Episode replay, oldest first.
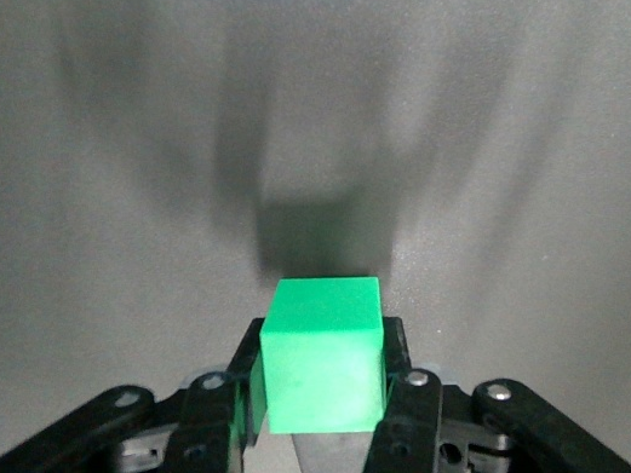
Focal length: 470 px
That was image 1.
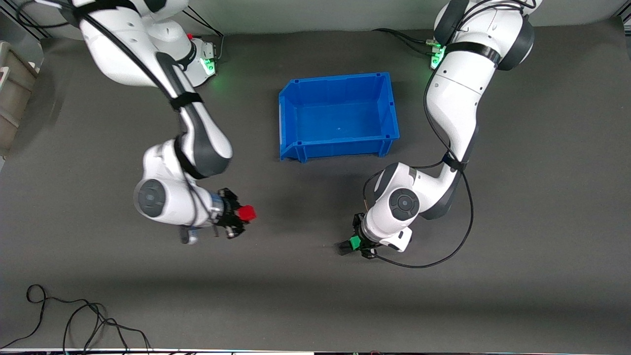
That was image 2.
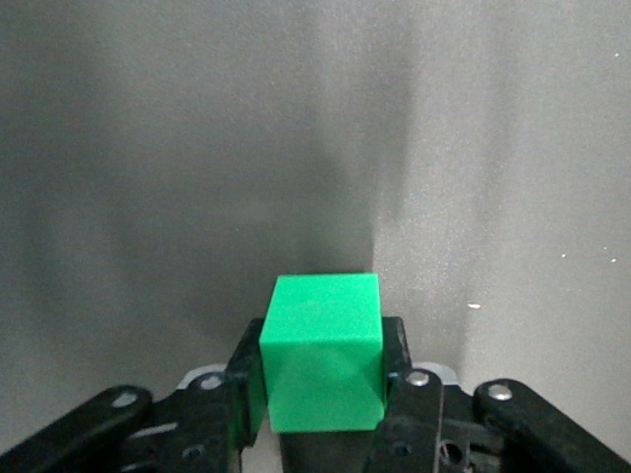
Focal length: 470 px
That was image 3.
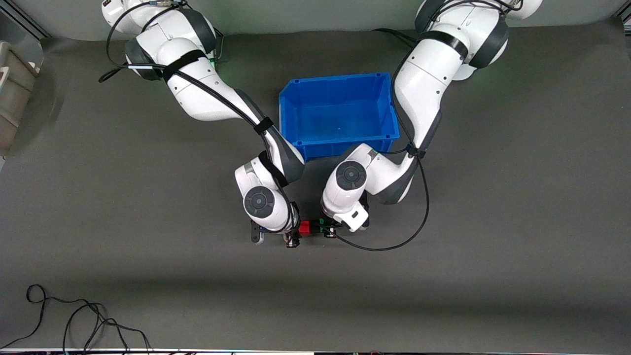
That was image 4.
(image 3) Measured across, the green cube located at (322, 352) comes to 0.035 metres.
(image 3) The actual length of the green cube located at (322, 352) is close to 0.049 metres.
